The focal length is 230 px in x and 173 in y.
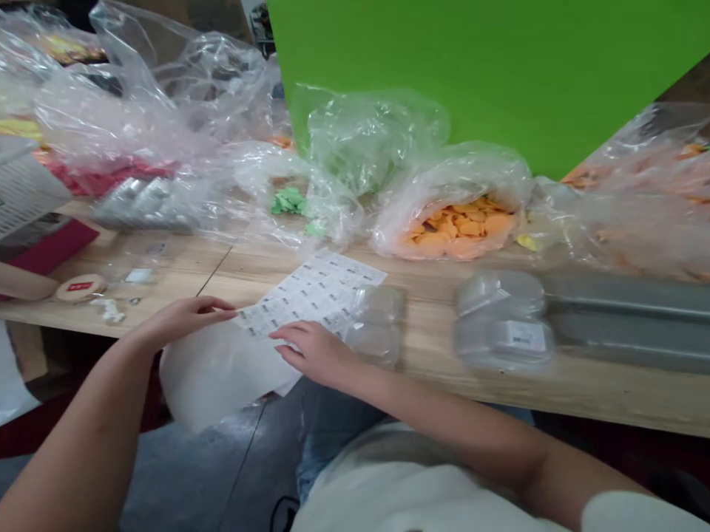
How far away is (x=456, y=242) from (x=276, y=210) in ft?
1.421

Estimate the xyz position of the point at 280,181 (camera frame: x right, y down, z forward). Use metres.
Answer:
(-0.198, -0.295, 0.599)

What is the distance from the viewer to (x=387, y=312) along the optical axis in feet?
1.327

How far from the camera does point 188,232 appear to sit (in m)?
0.487

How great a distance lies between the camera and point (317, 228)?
48.7 centimetres

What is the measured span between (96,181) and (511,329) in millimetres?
1009

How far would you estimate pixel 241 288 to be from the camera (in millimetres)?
444

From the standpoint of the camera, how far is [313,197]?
488 mm

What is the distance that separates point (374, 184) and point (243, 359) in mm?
483

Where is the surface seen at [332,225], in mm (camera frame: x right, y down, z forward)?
(-48, -111, 484)

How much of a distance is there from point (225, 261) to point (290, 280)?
0.510ft

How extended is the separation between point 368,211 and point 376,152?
17.6cm

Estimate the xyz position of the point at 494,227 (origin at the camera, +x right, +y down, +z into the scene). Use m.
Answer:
(0.299, -0.111, 0.519)

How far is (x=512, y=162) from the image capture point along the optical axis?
1.257 feet

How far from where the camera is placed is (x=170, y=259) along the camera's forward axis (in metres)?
0.469

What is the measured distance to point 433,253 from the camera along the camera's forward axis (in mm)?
511

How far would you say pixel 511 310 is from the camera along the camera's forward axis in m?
0.331

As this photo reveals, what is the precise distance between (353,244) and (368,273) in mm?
99
